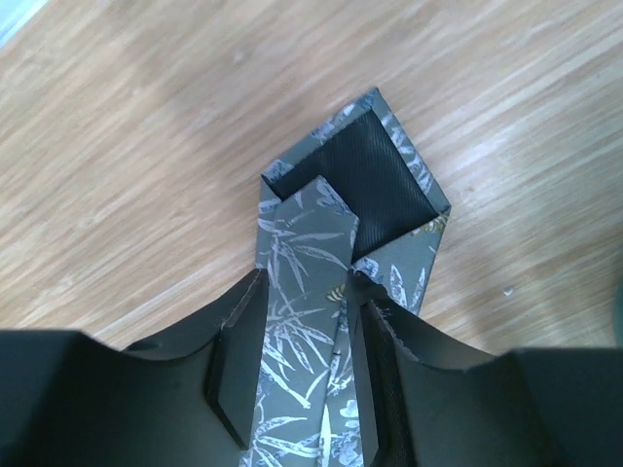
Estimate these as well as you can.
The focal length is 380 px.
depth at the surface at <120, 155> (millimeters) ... 174
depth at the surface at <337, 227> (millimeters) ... 152
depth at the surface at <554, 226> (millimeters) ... 152
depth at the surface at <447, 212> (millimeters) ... 151
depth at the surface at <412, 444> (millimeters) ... 66
